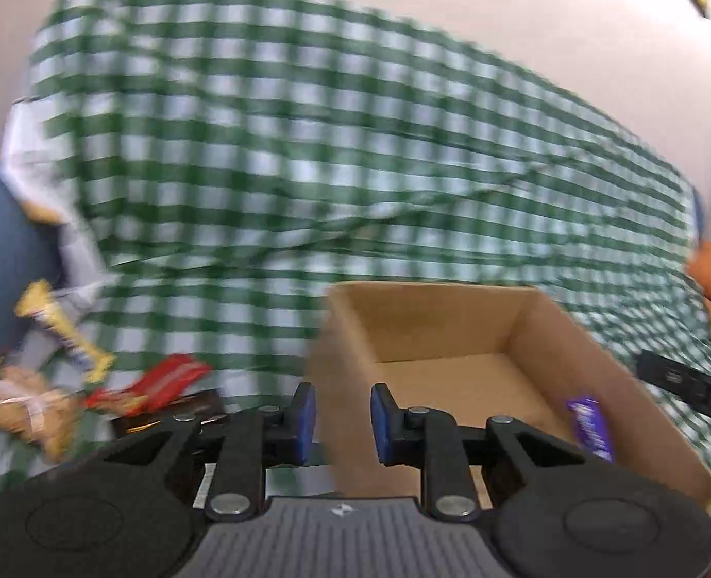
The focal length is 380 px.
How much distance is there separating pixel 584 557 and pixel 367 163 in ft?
1.843

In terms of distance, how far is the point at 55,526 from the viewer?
0.041m

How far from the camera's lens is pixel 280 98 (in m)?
0.485

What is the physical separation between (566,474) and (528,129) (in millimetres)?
726

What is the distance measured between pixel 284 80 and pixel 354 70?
10.7 centimetres

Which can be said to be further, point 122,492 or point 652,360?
point 652,360

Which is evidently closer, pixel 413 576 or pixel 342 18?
pixel 413 576

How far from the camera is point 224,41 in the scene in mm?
434

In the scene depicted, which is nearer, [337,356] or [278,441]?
[278,441]

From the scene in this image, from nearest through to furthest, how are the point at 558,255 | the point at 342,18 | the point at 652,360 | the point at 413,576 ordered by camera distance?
the point at 413,576 < the point at 652,360 < the point at 342,18 < the point at 558,255

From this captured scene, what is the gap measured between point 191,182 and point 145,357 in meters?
0.237

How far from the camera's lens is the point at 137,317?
1.295ft

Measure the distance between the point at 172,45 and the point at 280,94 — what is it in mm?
177

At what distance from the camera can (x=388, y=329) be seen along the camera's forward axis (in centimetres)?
39.1

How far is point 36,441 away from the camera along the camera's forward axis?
213 mm

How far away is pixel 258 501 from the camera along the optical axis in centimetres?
6.0

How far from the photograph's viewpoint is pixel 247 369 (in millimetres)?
392

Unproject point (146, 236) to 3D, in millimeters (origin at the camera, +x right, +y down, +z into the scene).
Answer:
(-294, -76, 479)

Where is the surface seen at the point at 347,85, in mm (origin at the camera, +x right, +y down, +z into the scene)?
(-10, -301, 511)

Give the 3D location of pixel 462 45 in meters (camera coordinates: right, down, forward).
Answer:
(0.192, -0.430, 0.559)

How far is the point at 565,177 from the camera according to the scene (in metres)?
0.694

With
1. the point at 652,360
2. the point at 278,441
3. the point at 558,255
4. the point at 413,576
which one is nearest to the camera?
the point at 413,576

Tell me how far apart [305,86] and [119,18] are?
301mm
